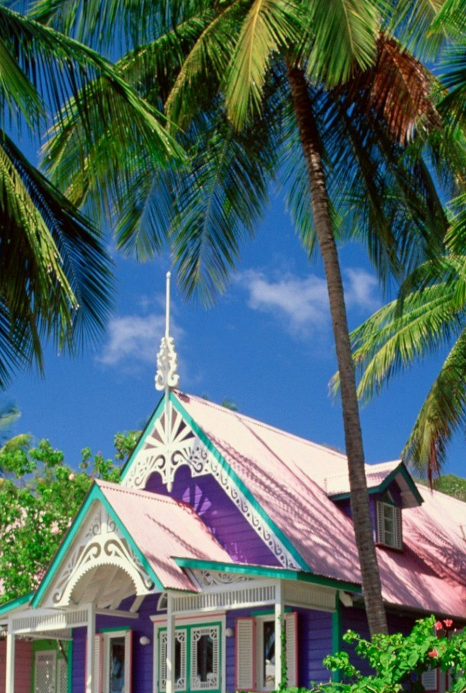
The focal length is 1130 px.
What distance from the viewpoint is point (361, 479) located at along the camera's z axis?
49.4ft

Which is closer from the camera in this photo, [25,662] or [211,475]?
[211,475]

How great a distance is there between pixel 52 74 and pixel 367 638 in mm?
12885

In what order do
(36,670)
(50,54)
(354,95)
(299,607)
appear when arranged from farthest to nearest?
(36,670)
(299,607)
(354,95)
(50,54)

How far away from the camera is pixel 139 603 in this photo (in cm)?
2269

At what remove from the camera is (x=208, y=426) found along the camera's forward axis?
871 inches

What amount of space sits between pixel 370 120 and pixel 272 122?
1707 mm

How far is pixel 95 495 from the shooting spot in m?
20.0

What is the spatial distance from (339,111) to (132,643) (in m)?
11.7

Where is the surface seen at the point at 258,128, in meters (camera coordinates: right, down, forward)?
(0.41, -3.37, 17.51)

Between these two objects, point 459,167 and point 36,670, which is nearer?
point 459,167

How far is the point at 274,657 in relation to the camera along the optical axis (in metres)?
19.6

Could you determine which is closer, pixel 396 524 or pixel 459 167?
pixel 459 167

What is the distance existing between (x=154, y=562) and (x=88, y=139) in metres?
8.67

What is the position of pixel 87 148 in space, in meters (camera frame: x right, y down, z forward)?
(-1.78, -2.43, 14.03)

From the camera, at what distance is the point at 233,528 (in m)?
21.1

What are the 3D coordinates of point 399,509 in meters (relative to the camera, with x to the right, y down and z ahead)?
(3.50, 3.42, 23.68)

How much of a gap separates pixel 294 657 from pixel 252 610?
128 centimetres

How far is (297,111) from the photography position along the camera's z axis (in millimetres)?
16113

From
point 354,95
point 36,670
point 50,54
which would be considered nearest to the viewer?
point 50,54

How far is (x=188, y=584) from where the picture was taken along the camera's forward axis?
19414 millimetres

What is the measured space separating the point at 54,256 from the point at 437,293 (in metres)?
13.7

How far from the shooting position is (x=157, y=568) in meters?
19.1
